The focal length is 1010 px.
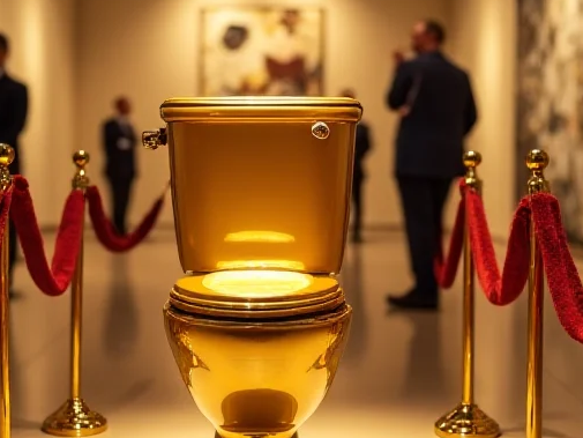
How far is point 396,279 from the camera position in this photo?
7620mm

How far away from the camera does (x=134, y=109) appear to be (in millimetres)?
14019

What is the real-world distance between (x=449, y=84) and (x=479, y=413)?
2.97 meters

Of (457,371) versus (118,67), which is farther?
(118,67)

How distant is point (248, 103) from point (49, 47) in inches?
419

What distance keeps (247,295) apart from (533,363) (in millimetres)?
831

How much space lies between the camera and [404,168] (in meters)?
5.77

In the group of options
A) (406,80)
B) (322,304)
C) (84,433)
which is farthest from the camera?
(406,80)

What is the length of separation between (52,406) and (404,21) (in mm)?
11296

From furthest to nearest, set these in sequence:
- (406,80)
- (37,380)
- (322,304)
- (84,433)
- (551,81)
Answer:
(551,81), (406,80), (37,380), (84,433), (322,304)

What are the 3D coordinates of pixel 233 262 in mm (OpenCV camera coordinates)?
(-146, 111, 2539)

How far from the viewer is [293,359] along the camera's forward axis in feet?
6.91

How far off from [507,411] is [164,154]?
11.4 m

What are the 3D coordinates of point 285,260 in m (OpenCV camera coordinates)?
(-0.01, 0.10, 2.53)

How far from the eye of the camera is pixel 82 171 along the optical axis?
339 centimetres

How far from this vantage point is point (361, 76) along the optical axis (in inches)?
554

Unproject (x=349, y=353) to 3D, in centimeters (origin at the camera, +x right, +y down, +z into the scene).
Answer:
(26, 60, 452)

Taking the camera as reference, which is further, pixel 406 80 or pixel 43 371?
pixel 406 80

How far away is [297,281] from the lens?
7.67ft

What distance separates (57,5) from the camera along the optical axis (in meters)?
12.9

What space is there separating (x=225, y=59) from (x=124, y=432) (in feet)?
37.3

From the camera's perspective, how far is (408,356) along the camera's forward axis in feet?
14.6

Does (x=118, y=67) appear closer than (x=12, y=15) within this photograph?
No
